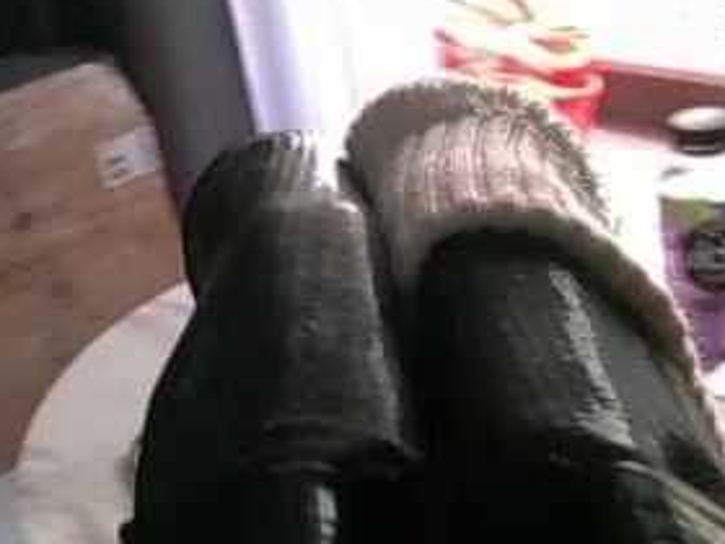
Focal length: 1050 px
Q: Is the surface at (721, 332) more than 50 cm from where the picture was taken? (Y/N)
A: Y
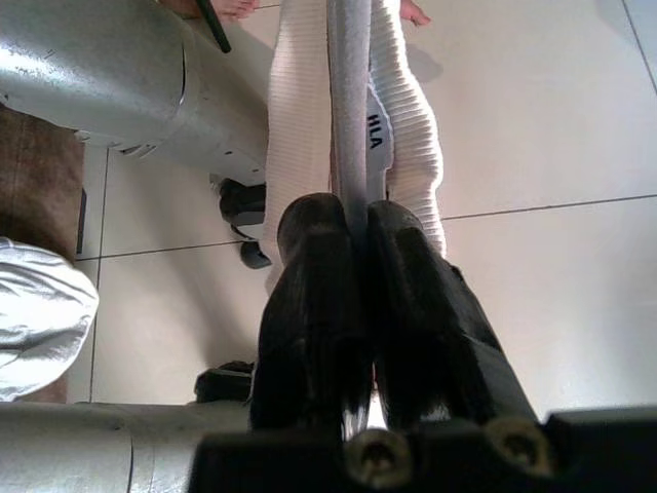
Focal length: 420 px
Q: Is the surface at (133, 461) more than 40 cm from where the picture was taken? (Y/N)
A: N
